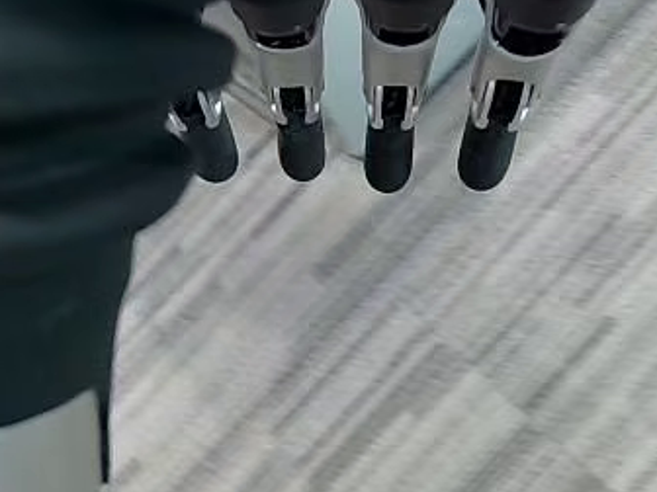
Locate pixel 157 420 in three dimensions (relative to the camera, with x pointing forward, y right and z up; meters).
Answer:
(0.831, -0.235, -0.240)

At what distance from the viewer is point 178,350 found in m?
0.868

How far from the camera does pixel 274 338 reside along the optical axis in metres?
0.811

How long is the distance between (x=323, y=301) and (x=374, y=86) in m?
0.650

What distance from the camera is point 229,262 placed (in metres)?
0.899

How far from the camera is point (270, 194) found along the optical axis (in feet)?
3.024

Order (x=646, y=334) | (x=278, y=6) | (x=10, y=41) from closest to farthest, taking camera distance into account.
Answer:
1. (x=10, y=41)
2. (x=278, y=6)
3. (x=646, y=334)

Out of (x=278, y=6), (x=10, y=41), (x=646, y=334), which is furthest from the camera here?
(x=646, y=334)

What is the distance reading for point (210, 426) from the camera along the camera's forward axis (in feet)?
2.597

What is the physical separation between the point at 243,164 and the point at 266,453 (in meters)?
0.445

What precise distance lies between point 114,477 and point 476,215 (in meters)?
0.591

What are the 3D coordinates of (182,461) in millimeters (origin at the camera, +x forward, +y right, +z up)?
(785, -191, -282)

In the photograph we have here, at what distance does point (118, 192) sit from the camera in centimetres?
5.9

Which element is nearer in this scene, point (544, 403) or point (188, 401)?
point (544, 403)

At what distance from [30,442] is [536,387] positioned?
658mm

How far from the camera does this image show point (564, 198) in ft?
2.403

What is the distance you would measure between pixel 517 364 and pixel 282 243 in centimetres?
36.7

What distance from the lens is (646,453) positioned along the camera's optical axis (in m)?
0.582

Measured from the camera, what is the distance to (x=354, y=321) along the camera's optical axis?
2.538 feet

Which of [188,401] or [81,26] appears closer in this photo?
[81,26]

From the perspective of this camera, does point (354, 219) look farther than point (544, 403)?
Yes

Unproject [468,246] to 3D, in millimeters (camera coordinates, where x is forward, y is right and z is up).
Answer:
(754, 170, -2)

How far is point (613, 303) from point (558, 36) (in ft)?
1.945
